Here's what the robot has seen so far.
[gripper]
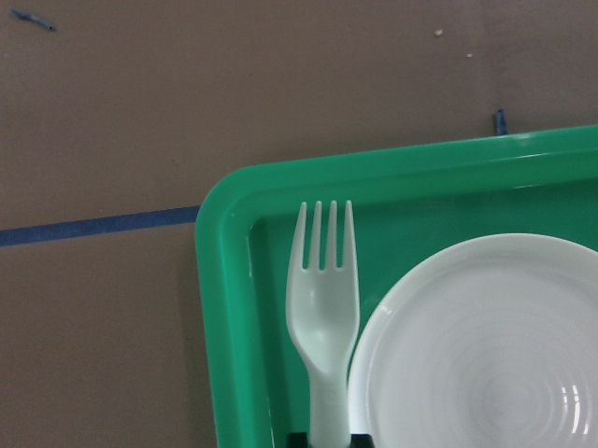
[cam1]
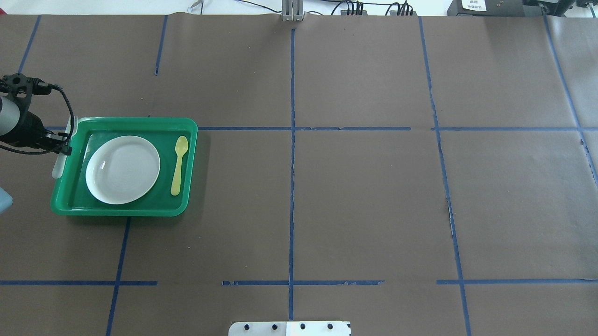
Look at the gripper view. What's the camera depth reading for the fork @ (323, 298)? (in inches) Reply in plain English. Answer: 6.4 inches or so.
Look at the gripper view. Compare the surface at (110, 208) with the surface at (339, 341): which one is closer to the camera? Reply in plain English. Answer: Pretty sure it's the surface at (339, 341).
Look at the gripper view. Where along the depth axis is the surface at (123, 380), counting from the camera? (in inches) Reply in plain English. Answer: 9.8 inches from the camera.
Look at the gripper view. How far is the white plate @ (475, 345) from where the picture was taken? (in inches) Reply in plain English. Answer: It's 9.4 inches away.
